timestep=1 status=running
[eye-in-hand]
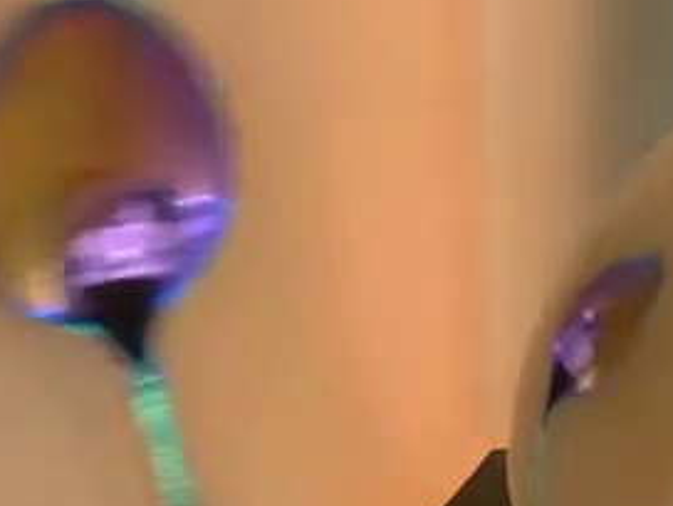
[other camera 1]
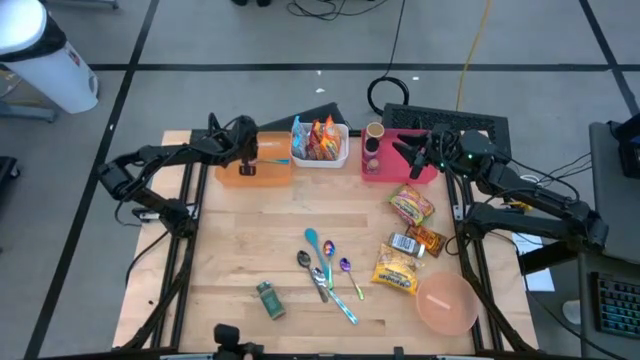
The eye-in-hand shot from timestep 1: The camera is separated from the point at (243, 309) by 5.7 inches.
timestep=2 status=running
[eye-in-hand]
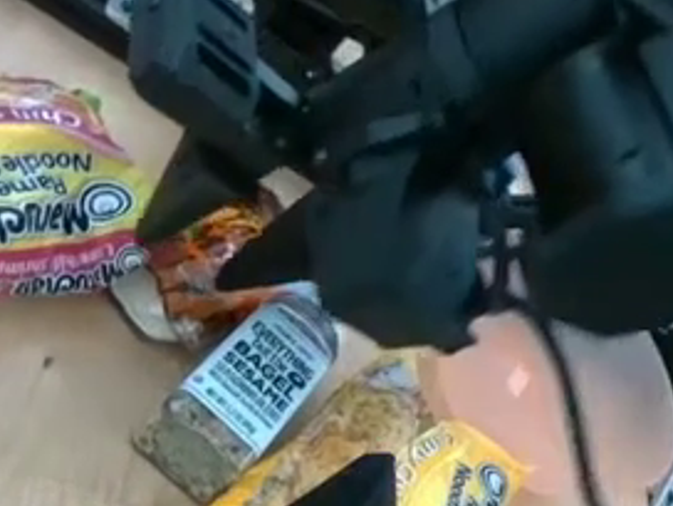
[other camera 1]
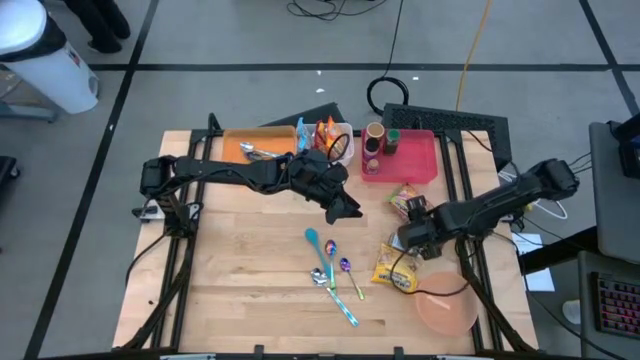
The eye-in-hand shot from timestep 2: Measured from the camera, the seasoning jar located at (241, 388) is 13.2 inches away.
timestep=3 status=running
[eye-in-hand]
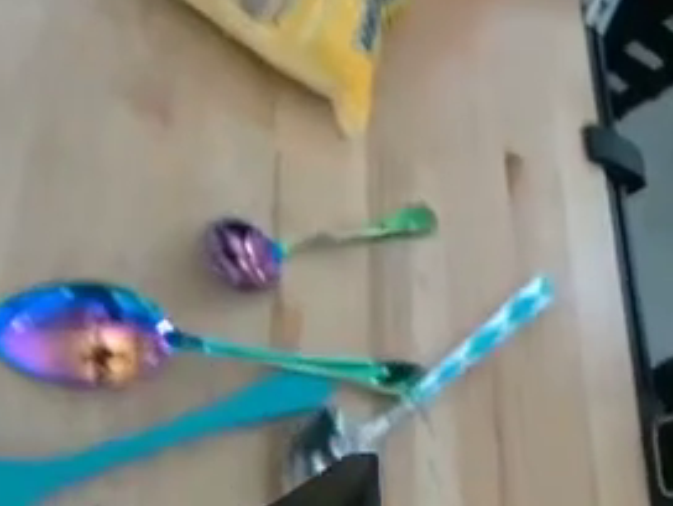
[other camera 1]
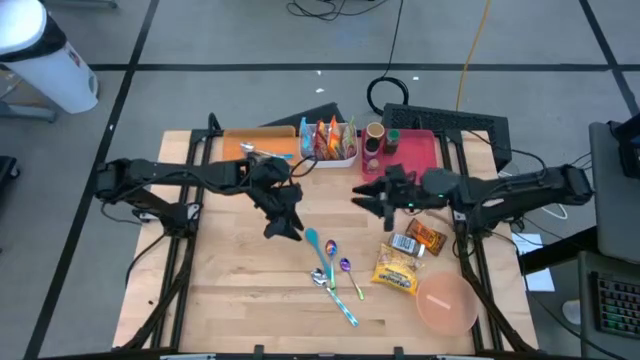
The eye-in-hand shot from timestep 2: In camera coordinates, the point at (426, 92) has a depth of 10.4 inches.
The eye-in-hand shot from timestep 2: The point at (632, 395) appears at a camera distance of 19.2 inches.
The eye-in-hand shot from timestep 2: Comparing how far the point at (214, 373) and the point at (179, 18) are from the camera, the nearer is the point at (179, 18).
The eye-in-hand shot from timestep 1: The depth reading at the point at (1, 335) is 5.0 inches.
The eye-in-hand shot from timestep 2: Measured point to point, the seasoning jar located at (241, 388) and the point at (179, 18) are 5.9 inches apart.
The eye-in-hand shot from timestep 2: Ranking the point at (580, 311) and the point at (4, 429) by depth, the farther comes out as the point at (4, 429).
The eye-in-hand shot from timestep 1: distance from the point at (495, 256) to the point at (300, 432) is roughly 2.2 inches
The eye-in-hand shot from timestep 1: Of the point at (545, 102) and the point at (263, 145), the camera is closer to the point at (263, 145).
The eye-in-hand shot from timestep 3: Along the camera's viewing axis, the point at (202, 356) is 11.9 inches out.
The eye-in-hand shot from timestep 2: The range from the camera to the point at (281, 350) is 14.1 inches.
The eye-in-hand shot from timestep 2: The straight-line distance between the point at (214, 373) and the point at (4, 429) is 3.1 inches.
